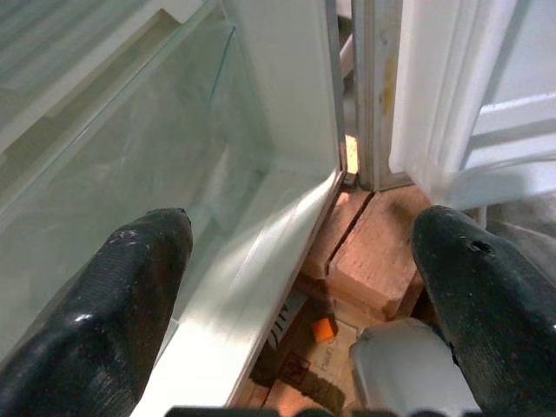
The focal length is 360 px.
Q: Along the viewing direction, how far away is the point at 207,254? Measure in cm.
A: 39.2 centimeters
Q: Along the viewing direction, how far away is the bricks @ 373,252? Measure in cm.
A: 42.0 centimeters
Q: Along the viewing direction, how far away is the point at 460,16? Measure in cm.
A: 19.7 centimeters
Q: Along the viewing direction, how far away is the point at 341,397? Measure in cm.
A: 50.2 centimeters
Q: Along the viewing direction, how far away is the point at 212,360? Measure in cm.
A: 33.2 centimeters
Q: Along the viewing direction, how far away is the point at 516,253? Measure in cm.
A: 7.2 centimeters
